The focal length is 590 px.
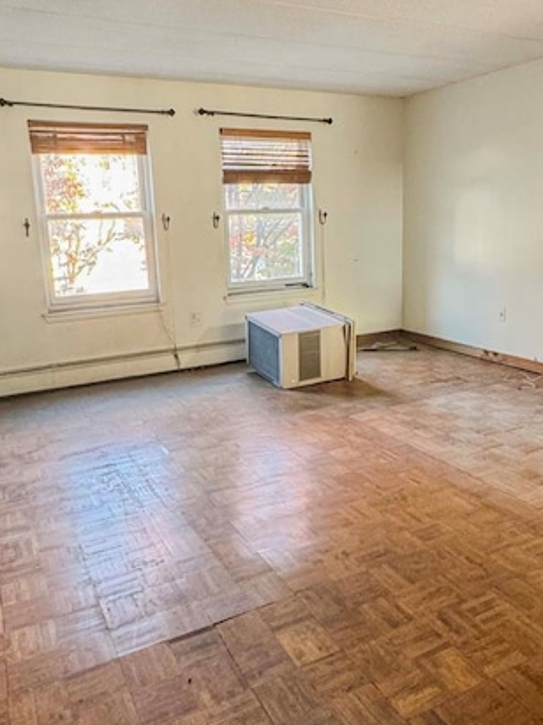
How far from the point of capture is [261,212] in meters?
4.92

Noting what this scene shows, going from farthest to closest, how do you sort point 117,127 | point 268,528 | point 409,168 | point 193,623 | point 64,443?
point 409,168 → point 117,127 → point 64,443 → point 268,528 → point 193,623

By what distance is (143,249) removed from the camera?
15.0 feet

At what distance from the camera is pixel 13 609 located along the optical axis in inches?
80.2

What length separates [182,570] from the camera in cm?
220

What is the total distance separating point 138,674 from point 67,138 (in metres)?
3.60

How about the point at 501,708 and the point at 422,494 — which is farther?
the point at 422,494

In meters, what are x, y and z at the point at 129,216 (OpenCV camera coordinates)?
(-1.08, -1.14, 4.47)

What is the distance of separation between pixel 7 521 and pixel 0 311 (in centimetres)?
206

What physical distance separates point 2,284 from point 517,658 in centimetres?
384

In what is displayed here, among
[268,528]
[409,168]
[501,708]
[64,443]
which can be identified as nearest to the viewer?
[501,708]

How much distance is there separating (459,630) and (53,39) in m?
3.53

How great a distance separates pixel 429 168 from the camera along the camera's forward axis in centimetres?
513

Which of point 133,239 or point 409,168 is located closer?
point 133,239

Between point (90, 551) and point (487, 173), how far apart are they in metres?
4.00

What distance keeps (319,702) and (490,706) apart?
0.44 m

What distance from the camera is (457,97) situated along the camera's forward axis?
4719mm

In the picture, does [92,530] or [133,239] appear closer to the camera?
[92,530]

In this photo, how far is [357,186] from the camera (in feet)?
17.2

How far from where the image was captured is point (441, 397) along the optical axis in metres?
3.97

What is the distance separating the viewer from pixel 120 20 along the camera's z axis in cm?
296

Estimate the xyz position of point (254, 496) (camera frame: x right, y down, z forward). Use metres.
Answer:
(-0.07, 0.60, 2.72)

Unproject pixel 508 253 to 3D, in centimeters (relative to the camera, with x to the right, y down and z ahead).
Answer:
(187, -88, 450)
